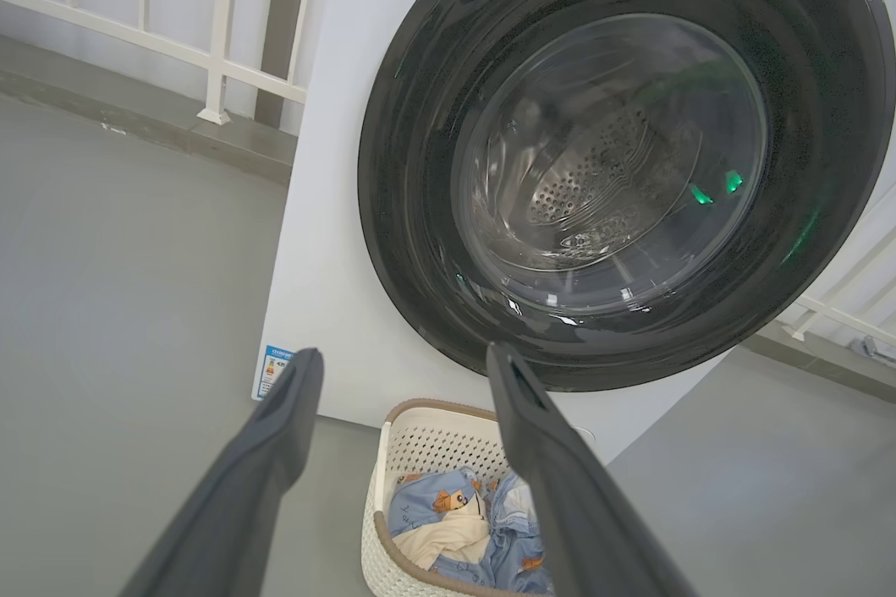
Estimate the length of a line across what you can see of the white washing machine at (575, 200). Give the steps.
Actual span ~ 51.1 cm
Endpoints: (296, 157), (842, 241)
Span in pixels = sqrt((842 - 296)**2 + (241 - 157)**2) = 552 px
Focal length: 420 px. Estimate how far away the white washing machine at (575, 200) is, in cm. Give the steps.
Depth = focal length * actual span / span in pixels = 420 * 51.1 / 552 = 38.9 cm
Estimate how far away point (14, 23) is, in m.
1.042
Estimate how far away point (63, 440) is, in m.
0.459
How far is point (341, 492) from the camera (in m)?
0.531
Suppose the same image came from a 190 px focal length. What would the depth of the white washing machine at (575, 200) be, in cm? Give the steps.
Depth = focal length * actual span / span in pixels = 190 * 51.1 / 552 = 17.6 cm
